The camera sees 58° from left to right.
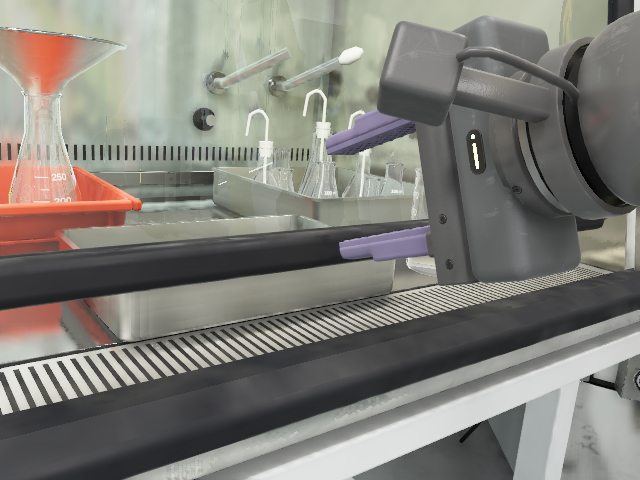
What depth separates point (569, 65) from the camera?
0.712 ft

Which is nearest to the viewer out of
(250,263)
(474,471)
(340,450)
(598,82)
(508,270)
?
(598,82)

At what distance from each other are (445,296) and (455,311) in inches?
4.31

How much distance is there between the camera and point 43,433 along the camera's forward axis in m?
0.298

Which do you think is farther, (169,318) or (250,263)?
(169,318)

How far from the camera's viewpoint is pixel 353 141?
0.325m

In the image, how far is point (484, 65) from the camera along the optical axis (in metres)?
0.235

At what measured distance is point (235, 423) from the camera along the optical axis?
34.8 centimetres

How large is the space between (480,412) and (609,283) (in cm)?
25.6

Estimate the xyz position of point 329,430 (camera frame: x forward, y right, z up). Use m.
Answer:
(0.432, 0.007, -0.143)

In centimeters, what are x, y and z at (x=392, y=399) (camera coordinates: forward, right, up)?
(46.7, 5.9, -13.0)

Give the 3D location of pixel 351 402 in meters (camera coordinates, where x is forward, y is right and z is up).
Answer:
(0.408, 0.022, -0.116)

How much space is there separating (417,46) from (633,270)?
0.676 m

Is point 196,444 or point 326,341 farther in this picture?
point 326,341

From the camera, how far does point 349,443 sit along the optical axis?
0.423 metres

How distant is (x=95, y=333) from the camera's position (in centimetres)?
47.1

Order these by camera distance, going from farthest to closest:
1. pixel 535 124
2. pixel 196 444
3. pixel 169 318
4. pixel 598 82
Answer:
pixel 169 318, pixel 196 444, pixel 535 124, pixel 598 82

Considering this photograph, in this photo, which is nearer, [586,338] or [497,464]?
[586,338]

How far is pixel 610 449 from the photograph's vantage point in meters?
1.201

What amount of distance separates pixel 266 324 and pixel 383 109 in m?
0.357

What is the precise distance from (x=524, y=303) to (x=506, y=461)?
127.6 cm

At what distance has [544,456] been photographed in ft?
2.714
